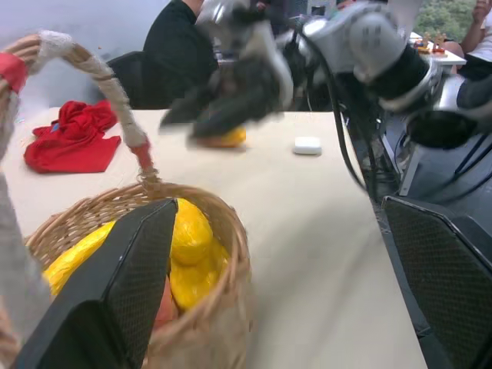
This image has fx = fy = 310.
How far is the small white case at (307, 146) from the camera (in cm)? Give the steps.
Physical span ≈ 5.0 cm
Edge pixels: (294, 146), (320, 146)
Span in pixels = 320 - 294 = 26 px
Depth = focal length * physical span / span in pixels = 310 * 5.0 / 26 = 59.6 cm
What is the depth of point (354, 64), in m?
0.30
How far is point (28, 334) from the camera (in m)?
0.15
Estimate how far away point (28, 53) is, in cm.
16.3
